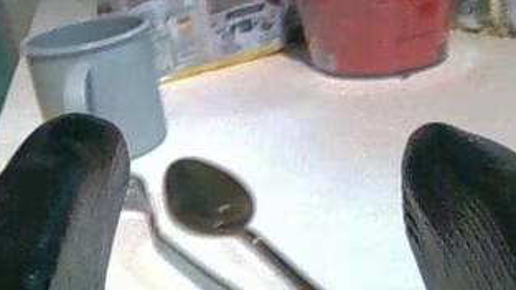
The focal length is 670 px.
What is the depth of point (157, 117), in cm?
42.3
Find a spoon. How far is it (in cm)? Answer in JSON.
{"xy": [210, 200], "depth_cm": 32.4}
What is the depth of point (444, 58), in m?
0.480
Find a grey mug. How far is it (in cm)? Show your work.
Location: (93, 66)
Edge pixels: (40, 105), (156, 77)
Apparent size = √((156 - 40)² + (105 - 77)²) = 119 px
Real size ≈ 7.2 cm
Depth = focal length × real size / apparent size = 670 × 7.2 / 119 = 40.5 cm
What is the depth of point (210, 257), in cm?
29.2
